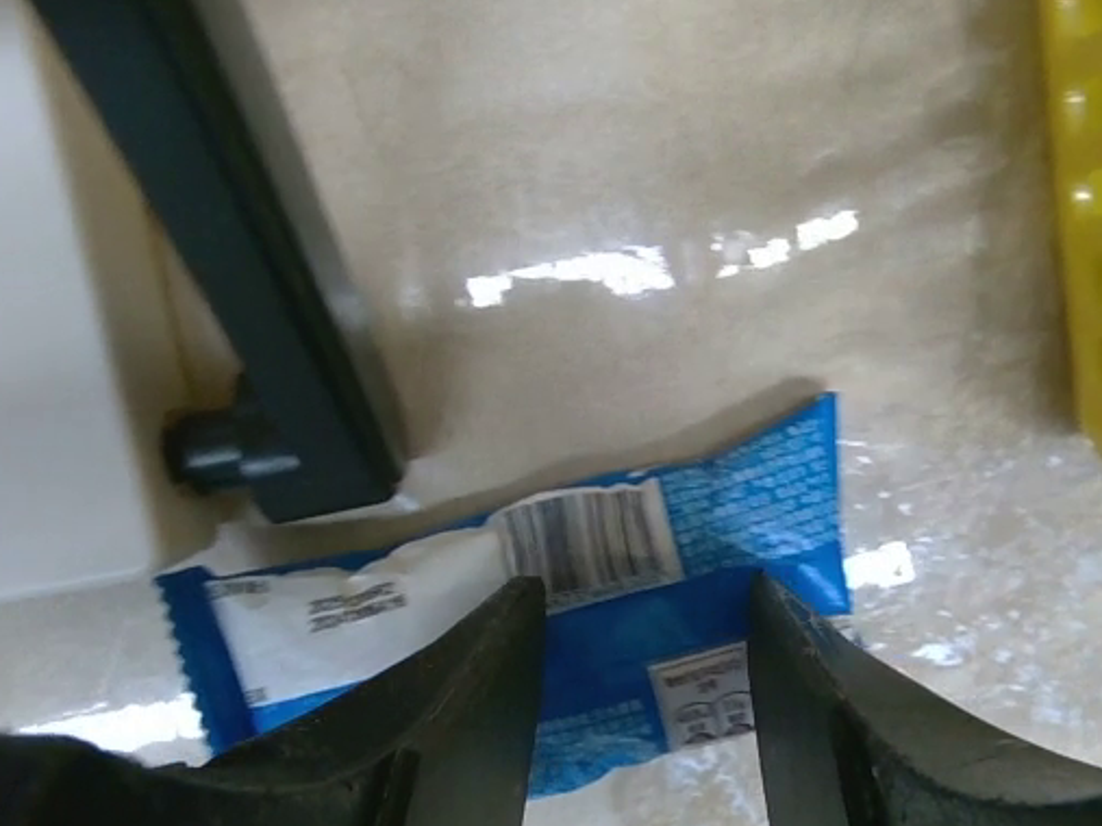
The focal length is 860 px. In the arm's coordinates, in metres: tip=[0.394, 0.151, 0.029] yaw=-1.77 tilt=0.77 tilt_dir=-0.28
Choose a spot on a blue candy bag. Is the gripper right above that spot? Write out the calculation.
Blue candy bag: pixel (644, 557)
Going straight down, the gripper lands at: (636, 593)
Offset right in the image ≈ 0.002 m
Offset up in the image ≈ 0.006 m
Image right, in the arm's axes = (cos(yaw), sin(yaw)) = (cos(-1.77), sin(-1.77)) = (-0.198, -0.980)
Image up, in the arm's axes = (-sin(yaw), cos(yaw)) = (0.980, -0.198)
Move = offset right × image right + offset up × image up = 0.002 × (-0.198, -0.980) + 0.006 × (0.980, -0.198) = (0.005, -0.003) m
Goal = tip + move = (0.394, 0.151) + (0.005, -0.003) = (0.399, 0.148) m
Length of the move = √(0.005² + (-0.003)²) = 0.006 m
Lined up (within 0.02 m)? 0.006 < 0.02, so yes
